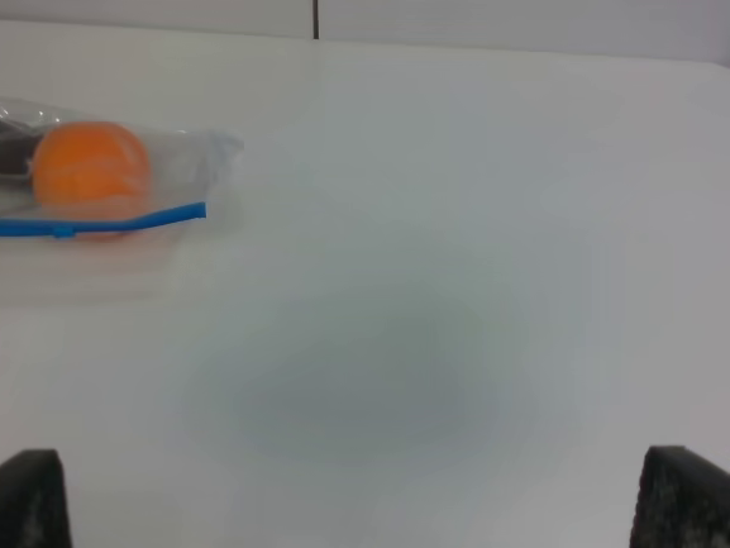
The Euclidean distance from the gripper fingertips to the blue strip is thirty-eight centimetres.
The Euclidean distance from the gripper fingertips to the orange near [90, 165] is forty centimetres.
